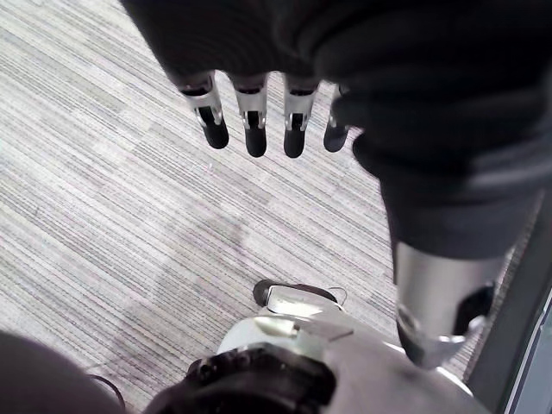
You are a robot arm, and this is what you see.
How far from the camera would you say the surface at (305,358) is? Tell me briefly.
Answer:
About 5.2 in from the camera.
How distant is the surface at (305,358) from the surface at (498,272)? Tell me briefly.
Answer:
It's about 3.8 in.
Is the surface at (141,16) out past 2 in from the camera? (Y/N)
Answer:
Y
For the surface at (540,222) and the surface at (498,272), whose distance to the camera is larger? Tell me briefly.
Answer:
Probably the surface at (540,222).
how far away is the surface at (213,361) from the camera in this shot
Tell me briefly.
Answer:
It's 5.3 in away.
Is the surface at (38,166) less than 8.9 in from the camera? (Y/N)
Answer:
N
Tell me the distance from the viewpoint to the surface at (348,256). Tell me briefly.
Answer:
The depth is 22.8 in.
